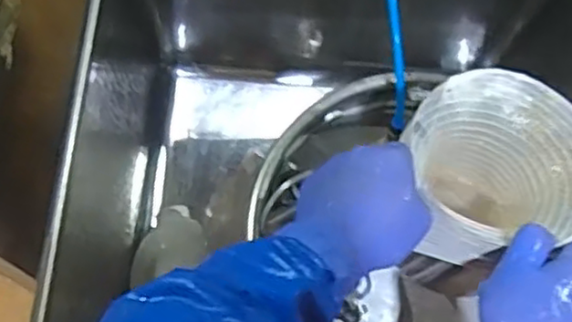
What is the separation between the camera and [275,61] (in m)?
1.653

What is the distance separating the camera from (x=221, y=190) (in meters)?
1.311

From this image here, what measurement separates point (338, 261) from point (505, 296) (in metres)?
0.129

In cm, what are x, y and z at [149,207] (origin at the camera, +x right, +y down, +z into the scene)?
(-25.0, 8.4, 124.7)

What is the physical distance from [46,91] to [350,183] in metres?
0.811

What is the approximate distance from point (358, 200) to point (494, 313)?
12.4 centimetres

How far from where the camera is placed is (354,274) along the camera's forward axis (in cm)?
47.1

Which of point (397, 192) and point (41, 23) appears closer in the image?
point (397, 192)

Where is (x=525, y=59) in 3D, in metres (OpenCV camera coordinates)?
(0.377, -0.160, 1.095)

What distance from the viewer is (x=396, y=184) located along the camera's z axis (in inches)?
20.73

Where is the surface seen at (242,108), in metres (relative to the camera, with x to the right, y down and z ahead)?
(-0.090, -0.109, 1.404)

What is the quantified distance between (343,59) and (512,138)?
2.155ft

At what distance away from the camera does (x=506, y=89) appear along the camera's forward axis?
0.598m

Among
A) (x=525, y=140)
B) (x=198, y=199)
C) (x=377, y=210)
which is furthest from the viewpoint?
(x=198, y=199)

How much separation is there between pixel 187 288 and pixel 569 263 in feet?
0.942

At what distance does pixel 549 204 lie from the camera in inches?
22.60

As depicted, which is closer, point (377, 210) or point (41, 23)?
point (377, 210)

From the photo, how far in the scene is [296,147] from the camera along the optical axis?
84.4cm

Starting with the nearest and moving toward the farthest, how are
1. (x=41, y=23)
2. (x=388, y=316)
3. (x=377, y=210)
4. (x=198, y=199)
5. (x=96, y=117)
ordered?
(x=377, y=210) → (x=388, y=316) → (x=96, y=117) → (x=41, y=23) → (x=198, y=199)

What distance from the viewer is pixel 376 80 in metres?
0.797

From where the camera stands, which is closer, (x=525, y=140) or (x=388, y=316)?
(x=525, y=140)

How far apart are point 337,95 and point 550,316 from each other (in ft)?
1.240

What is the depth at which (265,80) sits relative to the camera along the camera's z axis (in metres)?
1.461
